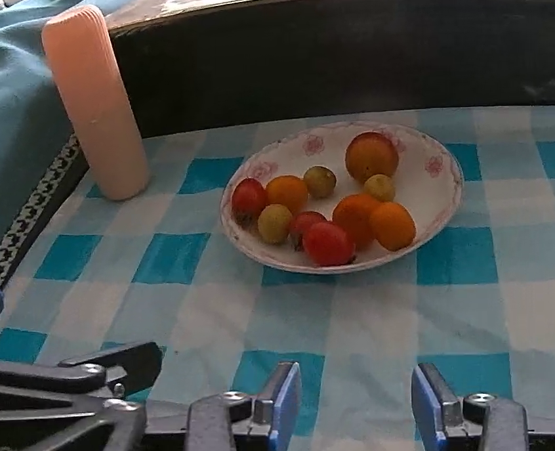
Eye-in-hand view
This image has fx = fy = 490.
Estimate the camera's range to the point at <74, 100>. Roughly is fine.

~396 mm

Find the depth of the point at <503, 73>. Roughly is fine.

~413 mm

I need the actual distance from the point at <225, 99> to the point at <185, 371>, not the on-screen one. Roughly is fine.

~302 mm

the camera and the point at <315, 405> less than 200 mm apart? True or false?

false

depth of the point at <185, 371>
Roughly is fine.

~303 mm

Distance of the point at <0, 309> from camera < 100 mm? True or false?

false

